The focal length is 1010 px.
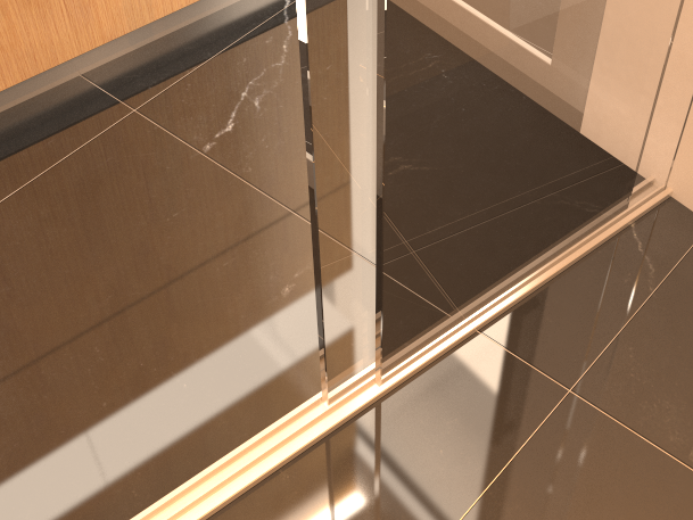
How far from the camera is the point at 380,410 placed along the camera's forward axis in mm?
2034

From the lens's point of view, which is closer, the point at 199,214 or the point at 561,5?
the point at 561,5

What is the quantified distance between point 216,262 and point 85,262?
0.99ft

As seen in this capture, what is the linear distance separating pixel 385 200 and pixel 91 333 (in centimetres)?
85

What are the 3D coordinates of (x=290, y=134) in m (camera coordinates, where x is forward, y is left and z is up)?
(2.56, 0.14, 0.32)

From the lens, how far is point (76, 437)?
6.57 feet

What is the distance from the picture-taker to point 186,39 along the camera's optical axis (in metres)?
2.83

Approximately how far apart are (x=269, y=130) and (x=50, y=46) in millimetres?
600

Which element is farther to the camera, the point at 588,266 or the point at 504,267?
the point at 588,266

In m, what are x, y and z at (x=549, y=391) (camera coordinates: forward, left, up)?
(2.05, -0.41, -0.26)

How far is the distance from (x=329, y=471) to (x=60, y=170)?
42.4 inches

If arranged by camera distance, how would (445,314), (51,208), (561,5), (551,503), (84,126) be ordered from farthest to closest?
(84,126) > (51,208) > (445,314) > (551,503) > (561,5)

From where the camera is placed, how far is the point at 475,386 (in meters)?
2.07

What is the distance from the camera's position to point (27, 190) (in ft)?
8.03

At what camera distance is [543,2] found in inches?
62.3

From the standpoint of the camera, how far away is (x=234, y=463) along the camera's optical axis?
1954 mm

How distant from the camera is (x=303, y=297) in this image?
2.22m

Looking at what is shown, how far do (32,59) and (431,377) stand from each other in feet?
4.30

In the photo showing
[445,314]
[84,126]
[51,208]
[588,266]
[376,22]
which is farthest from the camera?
[84,126]

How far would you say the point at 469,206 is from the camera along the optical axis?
6.01ft

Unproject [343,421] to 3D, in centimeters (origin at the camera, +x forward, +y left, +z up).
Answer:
(200, 1, -32)

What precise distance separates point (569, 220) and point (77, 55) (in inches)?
53.1

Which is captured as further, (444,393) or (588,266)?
(588,266)
